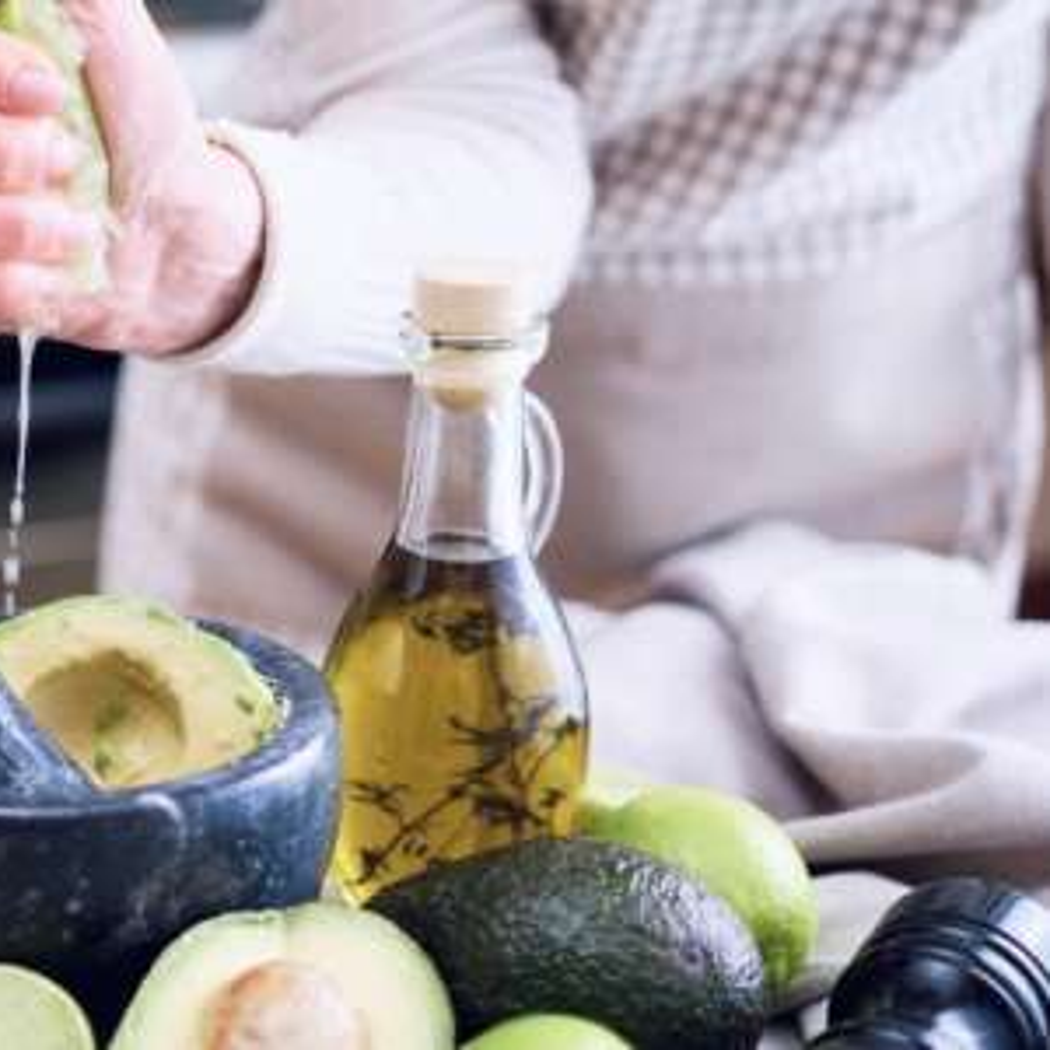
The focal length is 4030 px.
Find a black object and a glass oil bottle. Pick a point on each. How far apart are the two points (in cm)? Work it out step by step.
Black object: pixel (54, 855), depth ≈ 101.5 cm
Glass oil bottle: pixel (460, 610), depth ≈ 111.6 cm
Difference across the image ≈ 12.3 cm
Depth difference = 111.6 - 101.5 = 10.1 cm
Total distance = √(difference across the image² + depth difference²) = √(12.3² + 10.1²) = 15.9 cm
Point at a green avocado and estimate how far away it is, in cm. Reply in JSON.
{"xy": [134, 687], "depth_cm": 108.6}
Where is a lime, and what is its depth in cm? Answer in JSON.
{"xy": [729, 866], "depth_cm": 108.3}
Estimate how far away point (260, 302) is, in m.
1.296
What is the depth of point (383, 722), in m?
1.118
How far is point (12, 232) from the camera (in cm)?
112.9
